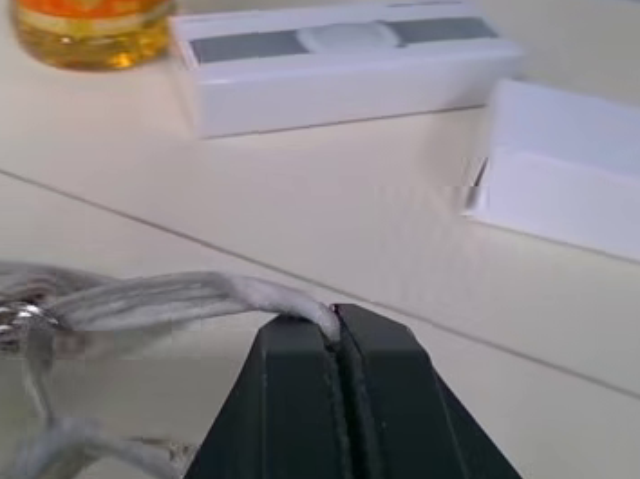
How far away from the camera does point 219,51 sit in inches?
14.68

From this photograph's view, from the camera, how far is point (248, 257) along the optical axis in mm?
311

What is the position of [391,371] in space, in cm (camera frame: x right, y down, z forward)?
(0.7, 1.4, 7.5)

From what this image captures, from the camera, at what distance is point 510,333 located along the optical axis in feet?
0.965

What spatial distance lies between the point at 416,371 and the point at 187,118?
328mm

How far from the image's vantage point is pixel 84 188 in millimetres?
336

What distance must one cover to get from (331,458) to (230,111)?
0.321 meters

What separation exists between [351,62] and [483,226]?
4.45 inches

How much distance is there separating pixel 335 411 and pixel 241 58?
0.322 meters

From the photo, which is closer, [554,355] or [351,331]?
[351,331]

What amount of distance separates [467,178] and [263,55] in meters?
0.123

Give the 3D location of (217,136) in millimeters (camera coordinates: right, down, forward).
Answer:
(-54, -54, 377)

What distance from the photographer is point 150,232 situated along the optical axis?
31.8cm

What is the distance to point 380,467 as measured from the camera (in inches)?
2.51

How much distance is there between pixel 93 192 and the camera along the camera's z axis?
0.335 metres

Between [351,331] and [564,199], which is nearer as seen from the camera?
[351,331]

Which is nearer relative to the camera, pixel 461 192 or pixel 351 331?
pixel 351 331

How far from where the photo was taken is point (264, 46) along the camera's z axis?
38.1cm

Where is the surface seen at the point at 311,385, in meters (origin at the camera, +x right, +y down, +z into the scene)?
(-0.001, 0.015, 0.073)

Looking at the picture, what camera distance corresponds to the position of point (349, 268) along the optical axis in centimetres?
31.3
